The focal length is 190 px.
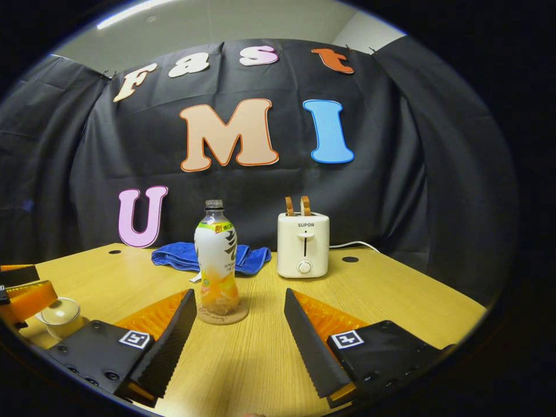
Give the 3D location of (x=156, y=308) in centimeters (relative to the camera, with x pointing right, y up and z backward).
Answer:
(-7.8, -7.8, -8.7)

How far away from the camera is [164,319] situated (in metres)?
0.078

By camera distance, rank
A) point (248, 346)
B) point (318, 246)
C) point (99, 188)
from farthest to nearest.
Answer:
point (99, 188), point (318, 246), point (248, 346)

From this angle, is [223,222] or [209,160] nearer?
[223,222]

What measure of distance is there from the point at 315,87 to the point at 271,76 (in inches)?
8.23

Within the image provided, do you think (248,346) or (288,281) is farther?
(288,281)

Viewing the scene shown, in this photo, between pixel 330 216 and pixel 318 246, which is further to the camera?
pixel 330 216

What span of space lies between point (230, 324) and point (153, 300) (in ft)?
0.551

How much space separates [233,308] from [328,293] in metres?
0.208

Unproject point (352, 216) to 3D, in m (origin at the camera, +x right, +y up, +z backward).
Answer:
(0.294, -0.035, -0.686)

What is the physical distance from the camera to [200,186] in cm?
68.7

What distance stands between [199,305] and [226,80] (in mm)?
970

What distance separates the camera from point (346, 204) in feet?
2.245

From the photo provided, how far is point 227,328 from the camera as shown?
9.42 inches

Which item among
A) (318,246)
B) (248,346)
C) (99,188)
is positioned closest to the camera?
(248,346)

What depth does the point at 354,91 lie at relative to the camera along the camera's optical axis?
65.5 cm

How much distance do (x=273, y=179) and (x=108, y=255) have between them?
0.791 metres

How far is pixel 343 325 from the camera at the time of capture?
0.087 meters

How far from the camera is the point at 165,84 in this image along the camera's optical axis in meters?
0.592

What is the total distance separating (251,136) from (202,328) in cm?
70.7

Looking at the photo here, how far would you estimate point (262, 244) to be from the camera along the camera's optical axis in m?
0.709

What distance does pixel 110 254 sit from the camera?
520mm

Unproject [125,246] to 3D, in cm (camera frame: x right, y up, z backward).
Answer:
(-72.9, -21.1, -65.4)
